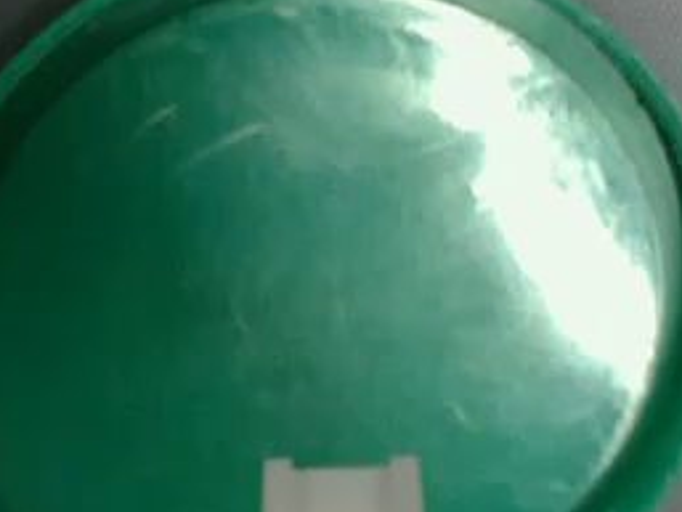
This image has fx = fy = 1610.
How far into the scene is the green lid near (x=317, y=287), counting from the camera? Answer in a sentence.
=> The camera is separated from the green lid near (x=317, y=287) by 6.6 inches.
How far into the scene is the surface at (x=614, y=107), counting from the camera? Answer in a sentence.
=> The camera is separated from the surface at (x=614, y=107) by 6.4 inches.
How far into the scene is the surface at (x=210, y=510), counting from the camera? Answer in a sentence.
=> The camera is separated from the surface at (x=210, y=510) by 7.0 inches.
How far into the scene is the surface at (x=436, y=266), counting from the camera? Answer in a sentence.
=> The camera is separated from the surface at (x=436, y=266) by 6.6 inches.
How far into the scene is the surface at (x=553, y=208), counting from the camera? Answer in a sentence.
=> The camera is separated from the surface at (x=553, y=208) by 6.5 inches.
How far into the scene is the surface at (x=678, y=306), counting from the camera? Answer in a sentence.
=> The camera is separated from the surface at (x=678, y=306) by 6.7 inches.
i need the depth for the surface at (x=481, y=78)
Answer in a sentence.
=> The surface at (x=481, y=78) lies at roughly 6.3 inches from the camera.
